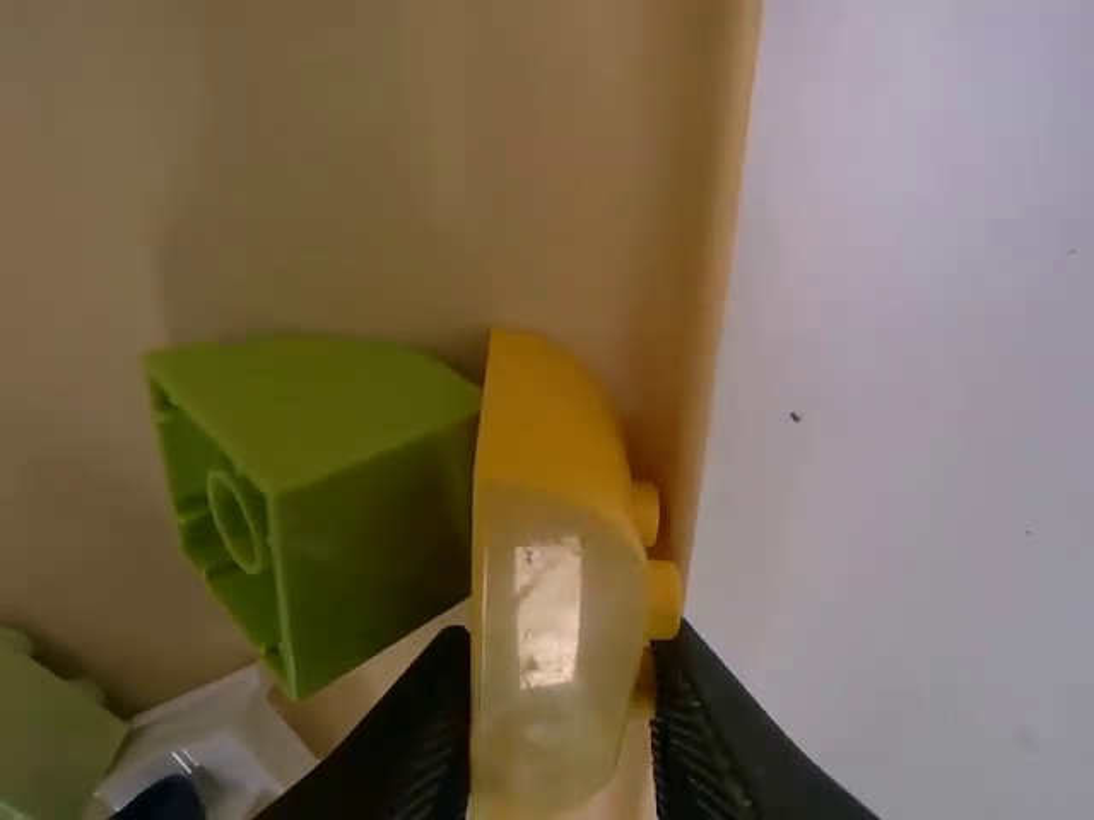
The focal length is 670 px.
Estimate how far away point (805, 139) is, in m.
0.079
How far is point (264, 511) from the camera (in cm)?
6.9
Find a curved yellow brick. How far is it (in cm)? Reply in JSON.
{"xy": [547, 600], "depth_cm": 6.8}
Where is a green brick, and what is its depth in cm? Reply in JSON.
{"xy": [370, 496], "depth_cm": 6.9}
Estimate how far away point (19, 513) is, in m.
0.099
